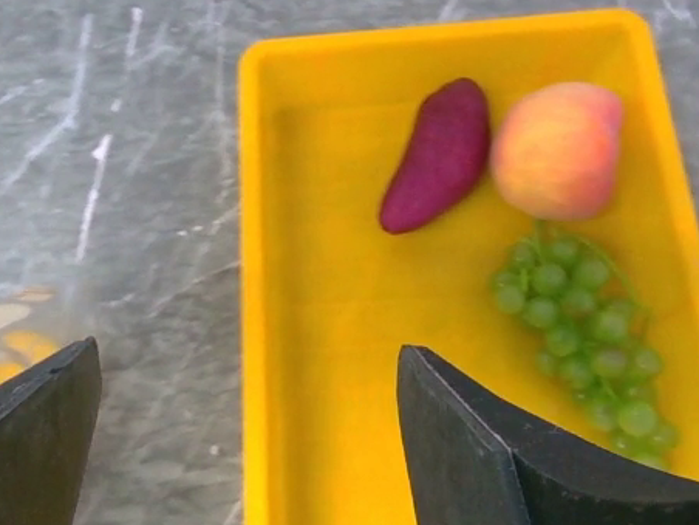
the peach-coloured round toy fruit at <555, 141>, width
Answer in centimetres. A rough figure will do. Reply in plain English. In reality, the peach-coloured round toy fruit at <555, 141> is 7 centimetres wide.
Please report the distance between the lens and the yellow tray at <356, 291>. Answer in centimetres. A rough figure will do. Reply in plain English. The distance from the camera to the yellow tray at <356, 291> is 43 centimetres.
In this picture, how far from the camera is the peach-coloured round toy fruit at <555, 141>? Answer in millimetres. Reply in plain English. The distance between the lens and the peach-coloured round toy fruit at <555, 141> is 368 millimetres.
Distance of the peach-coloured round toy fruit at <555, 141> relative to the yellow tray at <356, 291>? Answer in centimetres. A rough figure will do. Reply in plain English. A straight line from the yellow tray at <356, 291> to the peach-coloured round toy fruit at <555, 141> would be 14 centimetres long.
